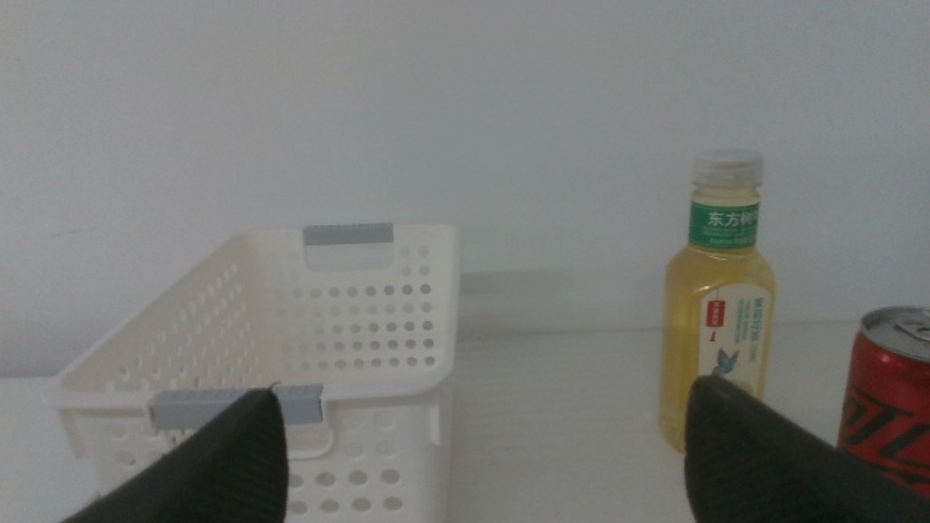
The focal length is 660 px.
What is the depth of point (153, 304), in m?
0.383
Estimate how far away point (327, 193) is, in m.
0.603
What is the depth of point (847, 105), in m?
0.577
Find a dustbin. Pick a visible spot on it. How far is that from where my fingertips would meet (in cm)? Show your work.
Where the fingertips would meet: pixel (487, 432), depth ~ 11.9 cm
Dustbin: pixel (276, 350), depth ~ 54.7 cm
Ahead = object depth - fingertip depth = 54.7 - 11.9 = 42.8 cm
Right of the fingertips ~ -16.1 cm
Down from the fingertips ~ 4.4 cm
Distance = sqrt(ahead**2 + right**2 + down**2) = sqrt(42.8**2 + (-16.1)**2 + 4.4**2) = 45.9 cm
